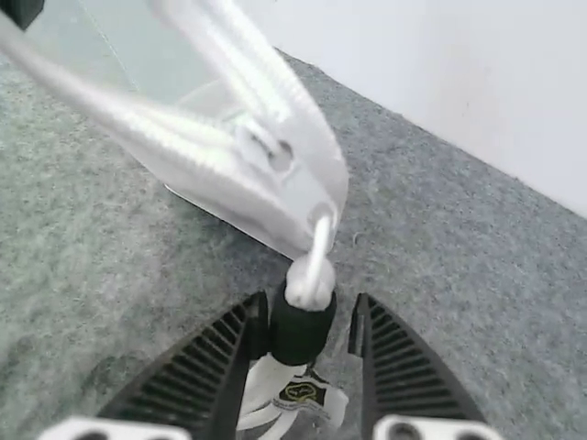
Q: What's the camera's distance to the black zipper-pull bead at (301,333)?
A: approximately 12.0cm
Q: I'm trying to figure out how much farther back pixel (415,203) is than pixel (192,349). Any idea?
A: approximately 24.1cm
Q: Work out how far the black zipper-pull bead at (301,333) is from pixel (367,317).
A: approximately 2.0cm
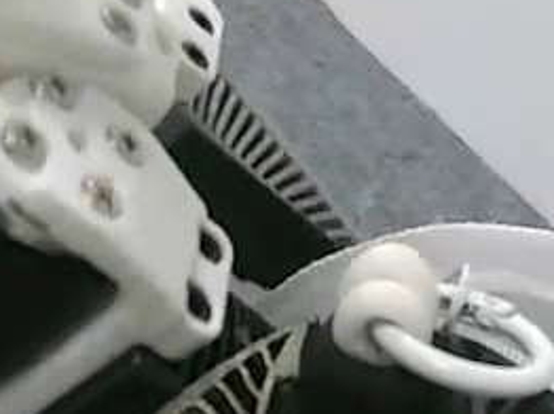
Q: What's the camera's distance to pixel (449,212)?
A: approximately 54.5cm
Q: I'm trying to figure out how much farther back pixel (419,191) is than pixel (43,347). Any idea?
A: approximately 41.6cm
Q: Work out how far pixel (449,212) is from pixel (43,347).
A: approximately 43.5cm
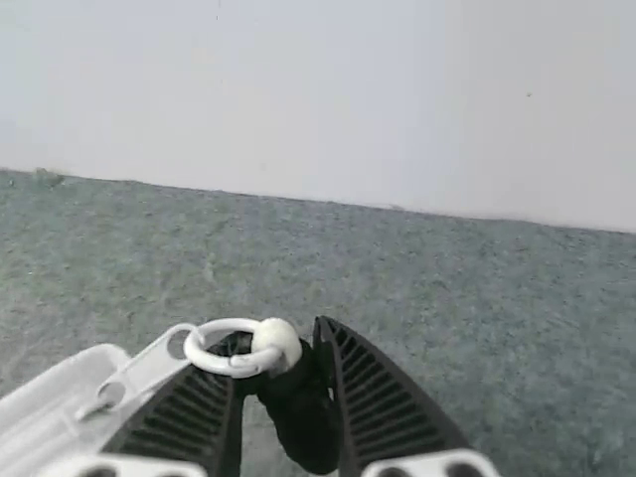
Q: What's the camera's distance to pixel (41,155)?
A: approximately 50.7cm
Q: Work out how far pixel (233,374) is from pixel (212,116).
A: approximately 38.1cm
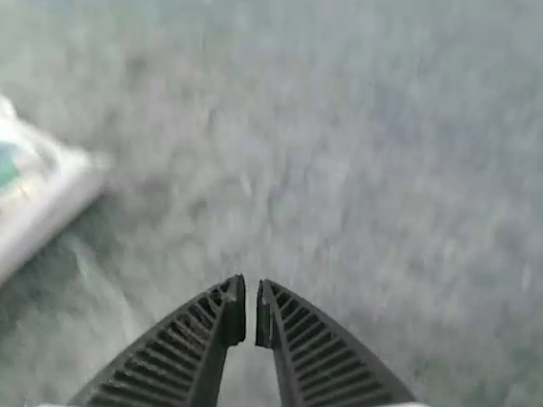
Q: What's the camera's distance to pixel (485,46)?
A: approximately 31.6cm
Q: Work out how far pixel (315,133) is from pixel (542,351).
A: approximately 16.5cm
